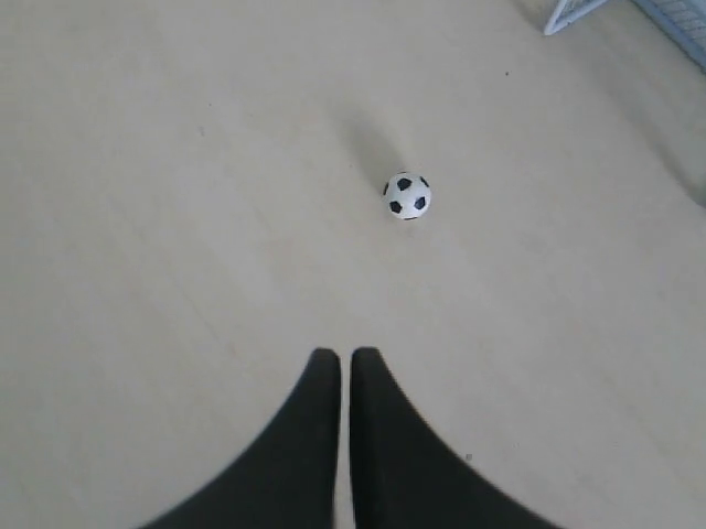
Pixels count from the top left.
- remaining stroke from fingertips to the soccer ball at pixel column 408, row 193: 277 mm
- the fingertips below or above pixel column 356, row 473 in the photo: above
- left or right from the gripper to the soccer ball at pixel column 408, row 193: right
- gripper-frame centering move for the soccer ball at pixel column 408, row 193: 45 mm right, 32 mm down
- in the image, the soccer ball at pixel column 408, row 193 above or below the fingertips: above
